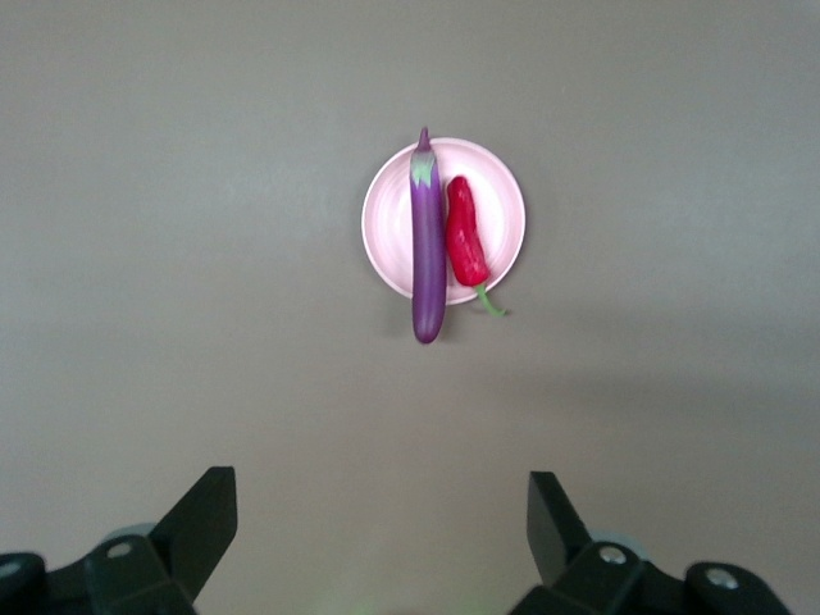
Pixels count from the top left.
The camera sees the long purple eggplant at a depth of 571 millimetres.
The camera sees the pink plate at a depth of 608 millimetres.
The long purple eggplant has a width of 36 millimetres.
Physically, the long purple eggplant is about 254 millimetres in length.
In the real scene, the long purple eggplant at x=426, y=185 and the pink plate at x=496, y=195 are separated by 95 millimetres, point to point.
